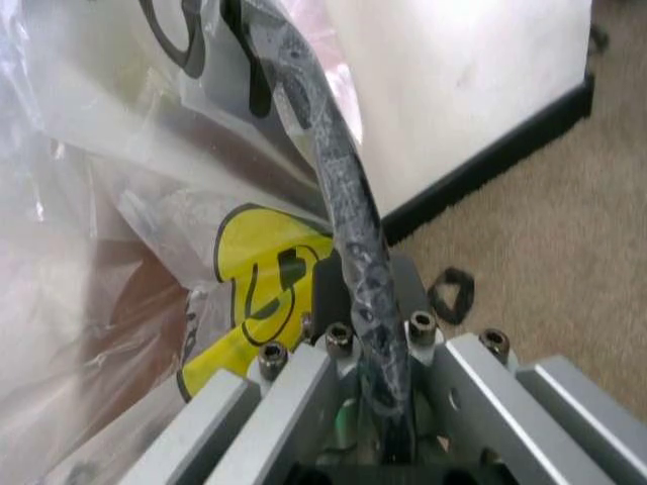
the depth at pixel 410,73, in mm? 398
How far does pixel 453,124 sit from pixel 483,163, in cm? 8.0
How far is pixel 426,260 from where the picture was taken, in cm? 49.7
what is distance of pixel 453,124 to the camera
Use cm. 45.0
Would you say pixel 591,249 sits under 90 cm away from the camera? Yes.
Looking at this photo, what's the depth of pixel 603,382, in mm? 341
